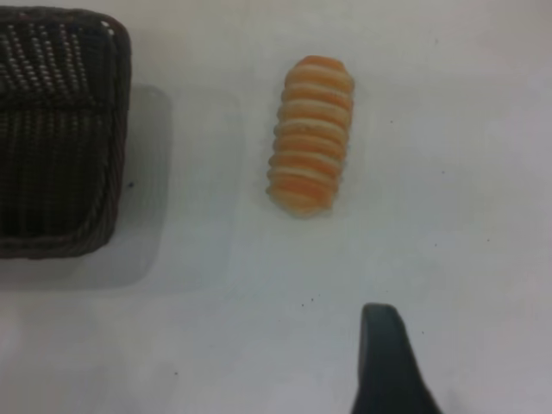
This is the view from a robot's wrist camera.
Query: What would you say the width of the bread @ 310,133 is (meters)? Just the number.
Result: 0.062
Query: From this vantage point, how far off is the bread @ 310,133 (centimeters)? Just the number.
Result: 42.7
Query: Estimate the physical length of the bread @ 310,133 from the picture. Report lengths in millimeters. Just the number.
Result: 144
